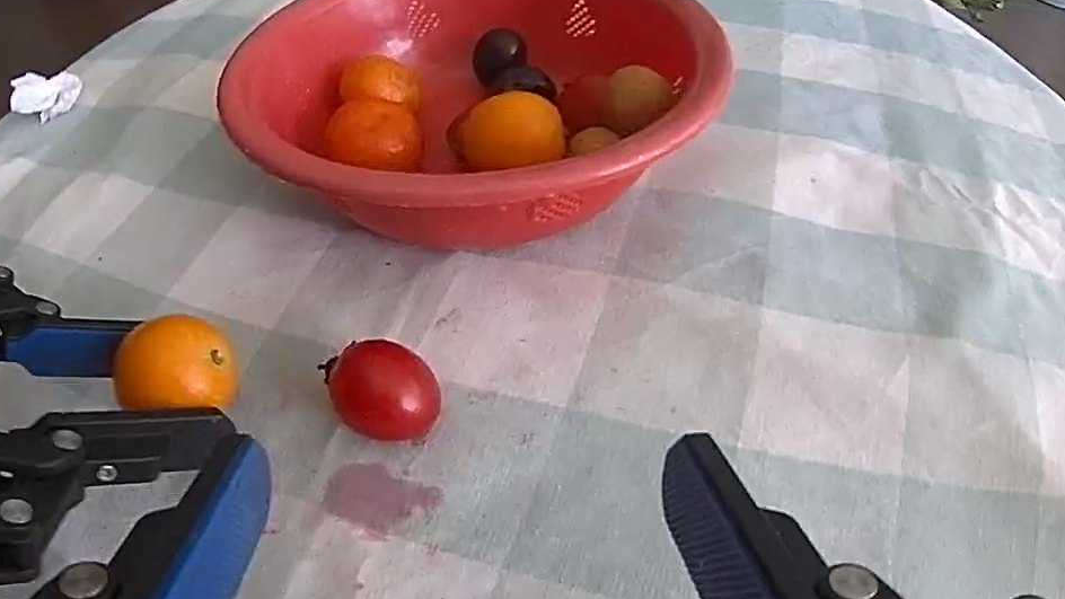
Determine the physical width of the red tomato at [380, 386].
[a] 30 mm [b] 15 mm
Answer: [a] 30 mm
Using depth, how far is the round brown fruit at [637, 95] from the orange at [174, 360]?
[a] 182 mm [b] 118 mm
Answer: [a] 182 mm
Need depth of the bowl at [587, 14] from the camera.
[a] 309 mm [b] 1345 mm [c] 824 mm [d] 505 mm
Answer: [a] 309 mm
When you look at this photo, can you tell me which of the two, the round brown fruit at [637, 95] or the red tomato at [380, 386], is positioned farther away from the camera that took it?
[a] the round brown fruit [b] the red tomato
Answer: [a] the round brown fruit
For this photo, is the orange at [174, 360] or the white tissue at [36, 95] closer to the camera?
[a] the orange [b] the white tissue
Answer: [a] the orange
